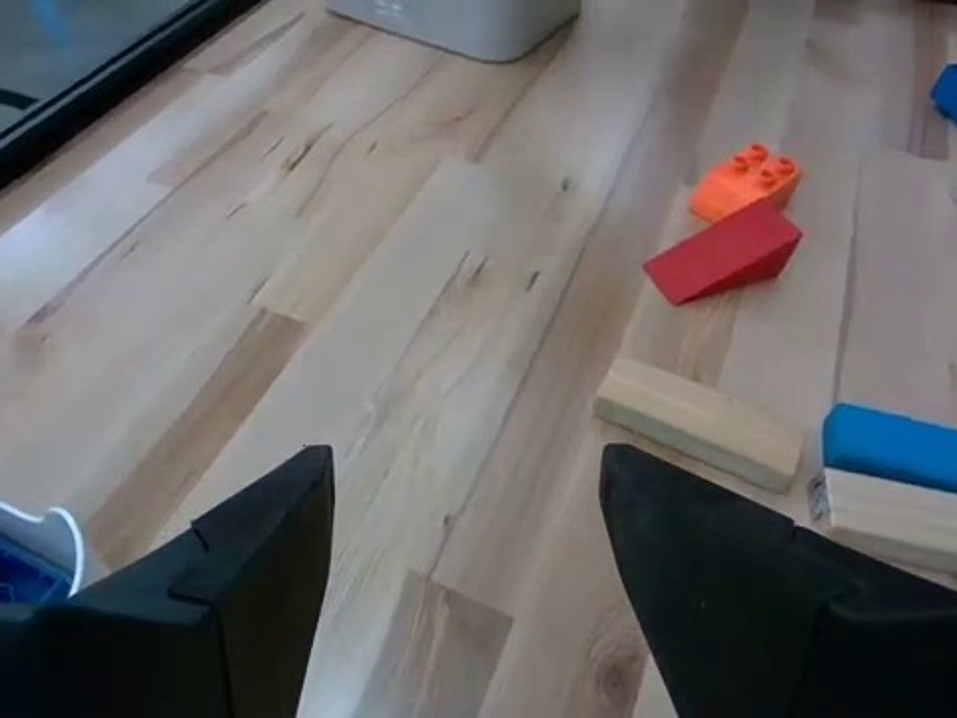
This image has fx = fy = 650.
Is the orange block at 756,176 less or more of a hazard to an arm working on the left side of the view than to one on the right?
less
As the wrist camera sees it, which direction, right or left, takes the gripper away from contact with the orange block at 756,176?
left
